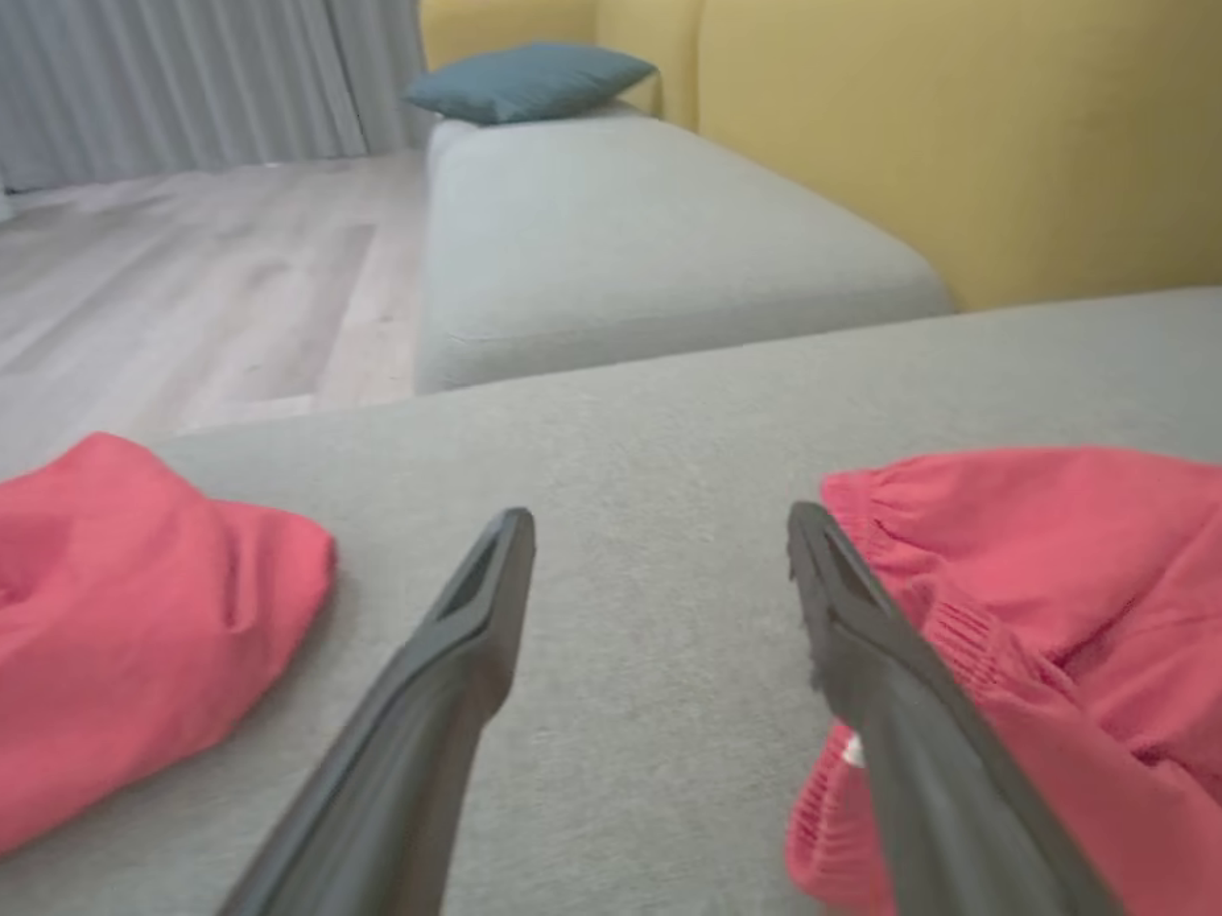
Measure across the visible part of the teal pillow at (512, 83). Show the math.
True size ≈ 63.9 cm
Edge pixels: (406, 93), (655, 71)
Size in pixels = √((655 - 406)² + (93 - 71)²) = 250 px
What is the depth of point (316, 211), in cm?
233.7
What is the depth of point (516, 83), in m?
1.478
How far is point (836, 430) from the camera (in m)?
0.349
